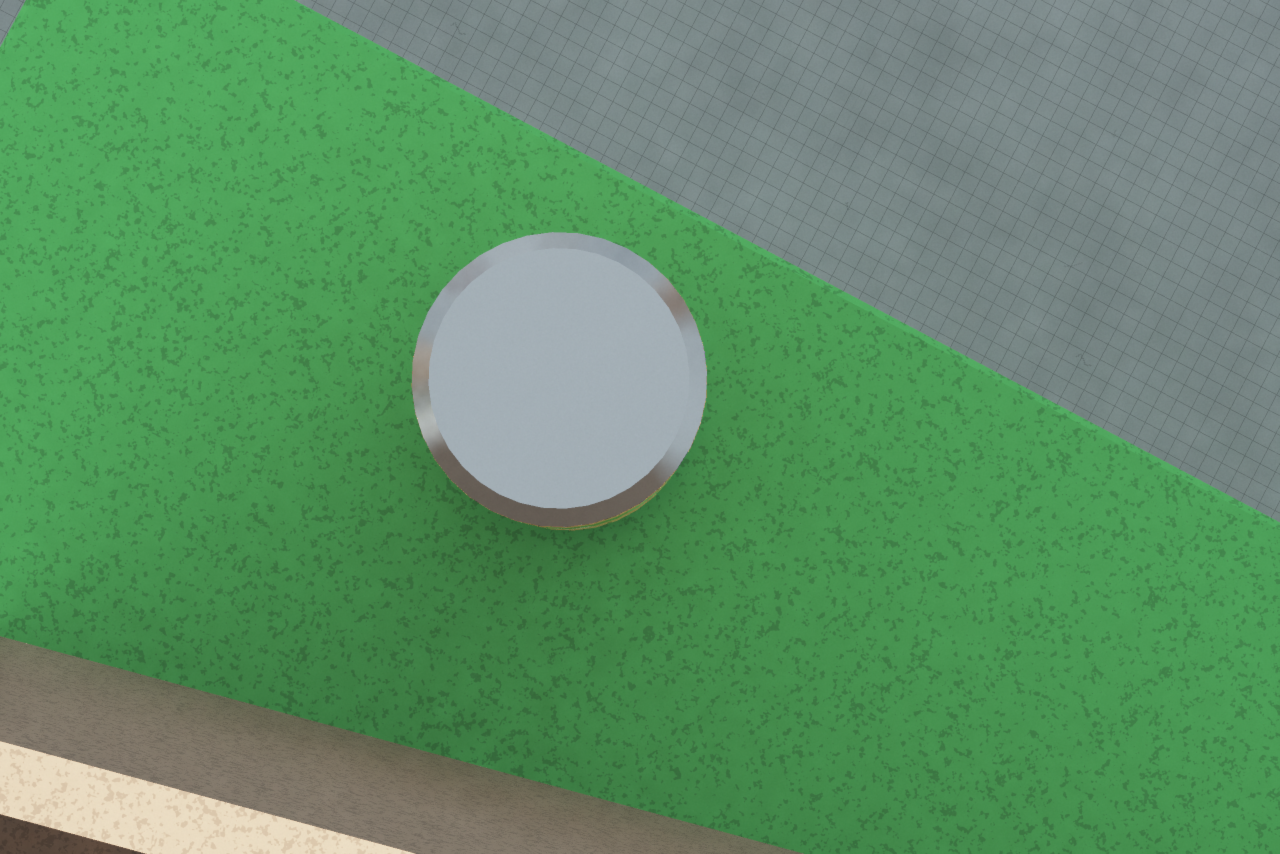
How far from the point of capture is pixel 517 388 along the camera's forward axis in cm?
63.5

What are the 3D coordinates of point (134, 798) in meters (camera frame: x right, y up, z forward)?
(-0.094, -0.069, 0.533)

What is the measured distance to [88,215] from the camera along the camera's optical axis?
29.86 inches

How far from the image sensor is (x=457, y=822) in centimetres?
60.5

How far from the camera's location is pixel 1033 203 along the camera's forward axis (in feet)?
4.635

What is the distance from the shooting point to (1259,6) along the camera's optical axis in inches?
55.82

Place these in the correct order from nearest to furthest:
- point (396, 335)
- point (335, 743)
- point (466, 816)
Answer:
point (466, 816)
point (335, 743)
point (396, 335)

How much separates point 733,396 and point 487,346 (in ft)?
0.446

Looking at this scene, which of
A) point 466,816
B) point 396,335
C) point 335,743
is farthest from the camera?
point 396,335

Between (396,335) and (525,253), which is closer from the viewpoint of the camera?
(525,253)

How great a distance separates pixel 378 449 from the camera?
0.756 metres

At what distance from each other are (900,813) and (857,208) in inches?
27.26

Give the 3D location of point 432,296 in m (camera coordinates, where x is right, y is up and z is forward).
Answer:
(-0.055, 0.035, 0.758)

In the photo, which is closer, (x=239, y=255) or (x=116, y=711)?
(x=116, y=711)

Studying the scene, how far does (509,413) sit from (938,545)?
0.166 metres

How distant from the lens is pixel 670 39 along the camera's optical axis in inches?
55.70

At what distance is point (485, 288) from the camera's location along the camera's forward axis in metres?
0.636

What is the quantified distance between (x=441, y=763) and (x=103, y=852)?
95 mm

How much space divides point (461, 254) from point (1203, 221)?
733mm

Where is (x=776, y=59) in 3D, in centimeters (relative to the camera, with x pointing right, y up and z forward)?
(6.7, 18.2, 141.5)

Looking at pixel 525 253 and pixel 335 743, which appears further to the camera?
pixel 335 743

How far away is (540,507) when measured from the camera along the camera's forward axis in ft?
2.080

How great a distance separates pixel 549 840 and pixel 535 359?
106mm
